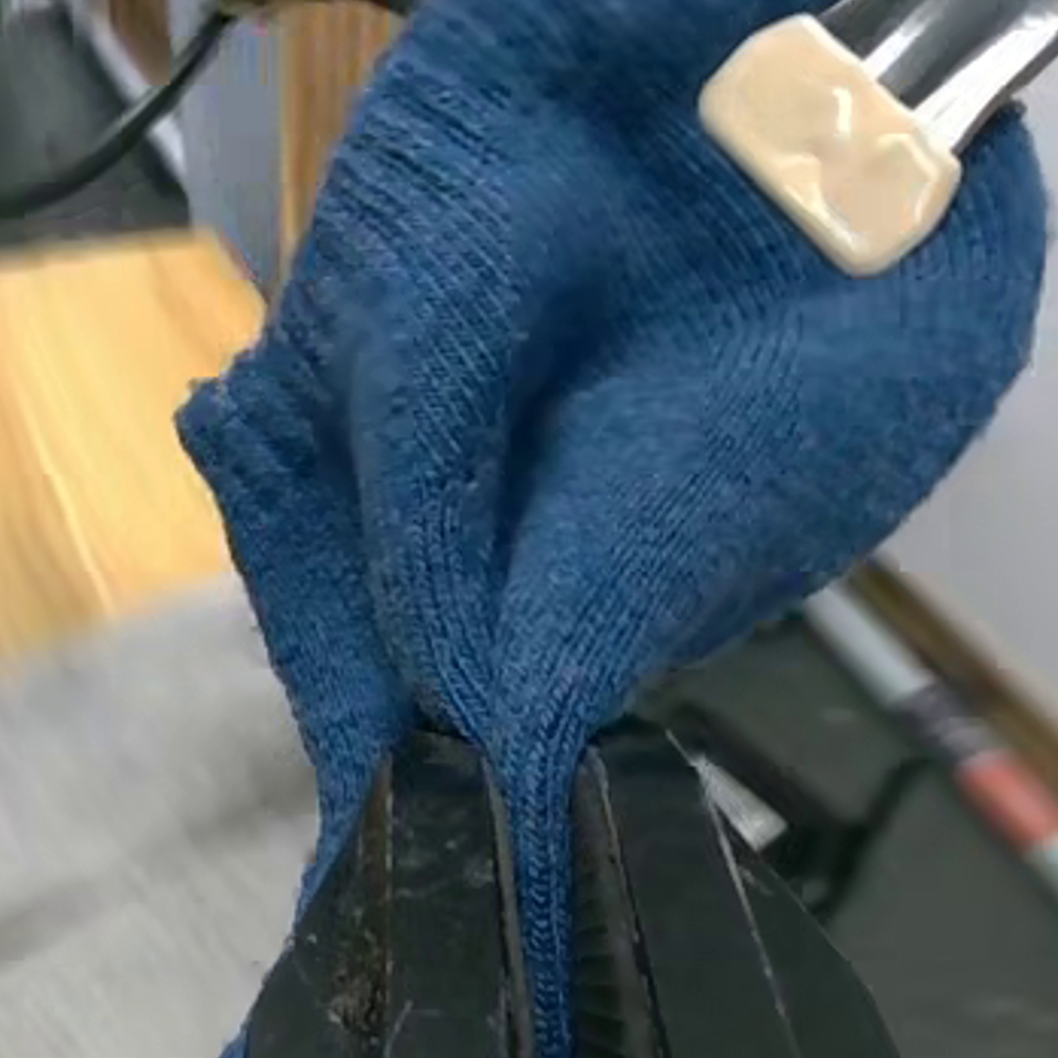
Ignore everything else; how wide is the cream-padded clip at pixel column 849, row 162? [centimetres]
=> I'd put it at 1.4 cm.
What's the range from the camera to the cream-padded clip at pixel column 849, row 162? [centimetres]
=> Depth: 10.6 cm.
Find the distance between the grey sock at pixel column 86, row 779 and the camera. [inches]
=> Its depth is about 11.7 in.
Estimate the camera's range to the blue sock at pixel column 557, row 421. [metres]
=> Looks like 0.106 m.
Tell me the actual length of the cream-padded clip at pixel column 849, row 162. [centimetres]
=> About 2.4 cm.
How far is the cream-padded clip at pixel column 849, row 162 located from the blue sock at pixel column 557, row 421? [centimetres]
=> That's roughly 3.5 cm.
